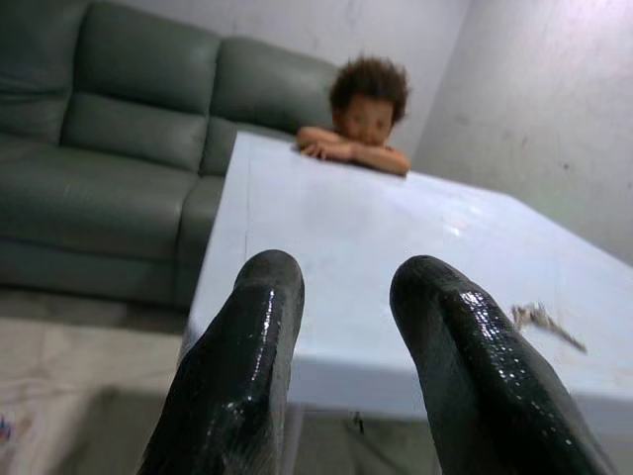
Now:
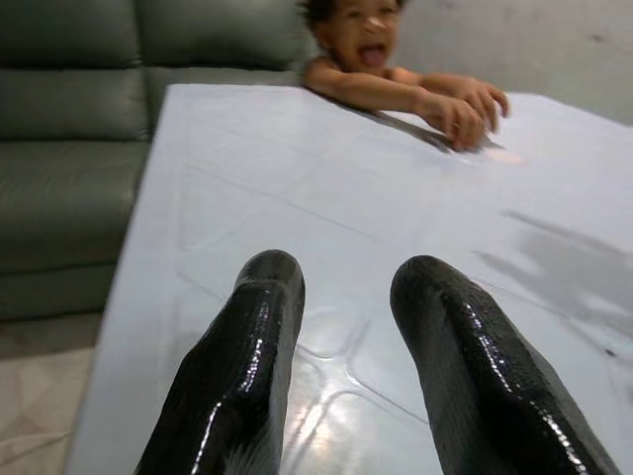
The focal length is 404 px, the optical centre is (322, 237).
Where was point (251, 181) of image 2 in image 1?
[289, 200]
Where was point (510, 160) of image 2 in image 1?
[462, 229]
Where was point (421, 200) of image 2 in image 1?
[390, 233]
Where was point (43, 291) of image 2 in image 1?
[85, 271]
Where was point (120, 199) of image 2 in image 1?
[172, 211]
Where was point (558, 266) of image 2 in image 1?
hidden
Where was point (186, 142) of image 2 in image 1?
[250, 171]
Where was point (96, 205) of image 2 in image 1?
[151, 210]
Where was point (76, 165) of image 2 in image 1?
[140, 178]
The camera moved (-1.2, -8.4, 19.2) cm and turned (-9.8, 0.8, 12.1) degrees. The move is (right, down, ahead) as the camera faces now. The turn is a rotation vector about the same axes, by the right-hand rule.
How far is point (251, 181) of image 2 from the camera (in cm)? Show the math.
In image 1: (289, 200)
Lens distortion: small
With the camera's turn undone = (289, 200) rotated by (9.8, -0.8, -12.1) degrees = (268, 138)
Parallax in y = 138 - 181 = -43 px
Pixels from centre = 138 - 237 = -99 px
Depth = (focal length * move down - pixels from centre * move ahead) / parallax = (404 * (-8.4) - (-99) * 19.2) / (-43) = (-3393.6 - (-1900.8)) / (-43) = -1492.8 / (-43) = 34.7 cm
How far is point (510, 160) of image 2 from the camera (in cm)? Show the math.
In image 1: (462, 229)
Lens distortion: small
With the camera's turn undone = (462, 229) rotated by (9.8, -0.8, -12.1) degrees = (447, 130)
Parallax in x = 447 - 510 = -63 px
Pixels from centre = 447 - 322 = 125 px
Depth = (focal length * move right - pixels from centre * move ahead) / parallax = (404 * (-1.2) - 125 * 19.2) / (-63) = (-484.8 - 2400) / (-63) = -2884.8 / (-63) = 45.8 cm
